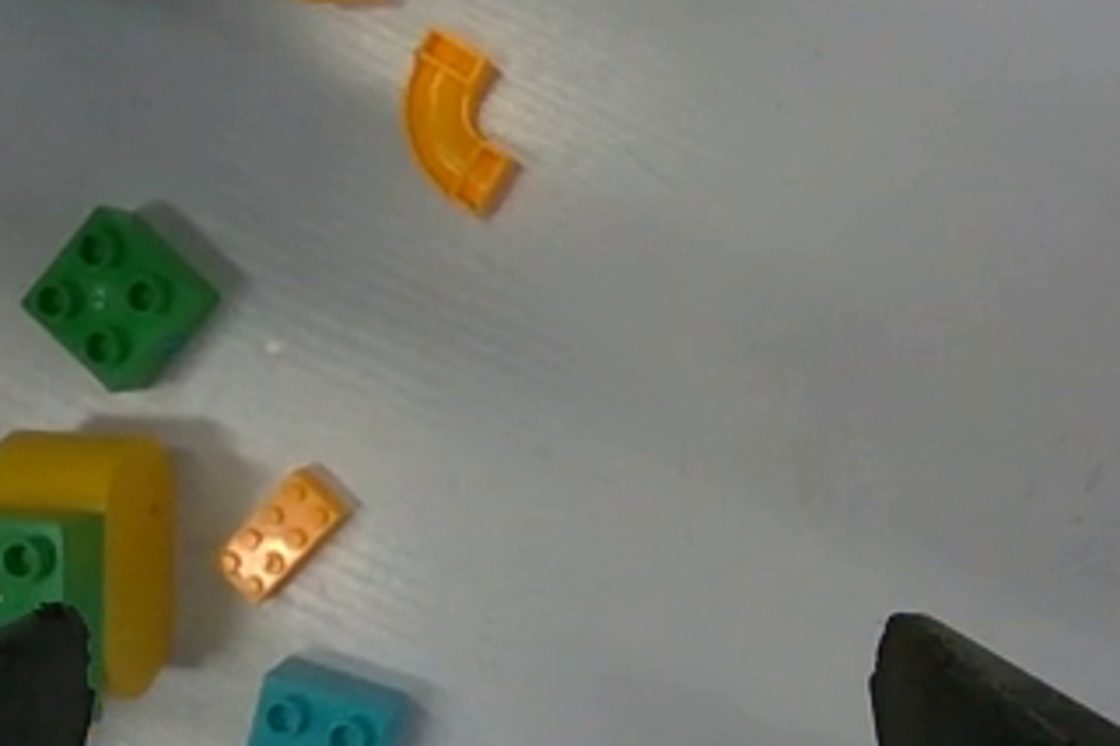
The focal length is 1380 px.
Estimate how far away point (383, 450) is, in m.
0.334
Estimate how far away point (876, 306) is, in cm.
31.2
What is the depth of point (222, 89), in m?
0.332
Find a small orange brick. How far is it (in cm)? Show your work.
Pixel: (281, 537)
Endpoints: (232, 587), (335, 477)
Span in pixels = √((335 − 232)² + (587 − 477)²) = 151 px
Physical span ≈ 3.7 cm
Depth = focal length × physical span / span in pixels = 1380 × 3.7 / 151 = 33.8 cm
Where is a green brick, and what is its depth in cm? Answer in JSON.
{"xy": [12, 579], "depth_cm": 28.8}
